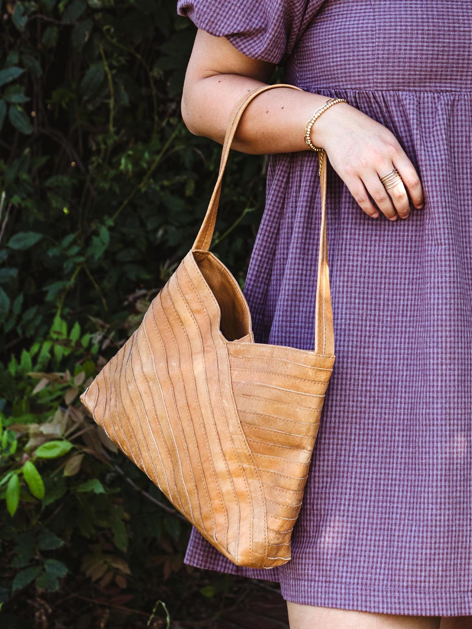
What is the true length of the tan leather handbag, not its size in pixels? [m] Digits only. 0.54
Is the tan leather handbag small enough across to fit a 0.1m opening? no
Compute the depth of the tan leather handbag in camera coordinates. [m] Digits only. 1.24
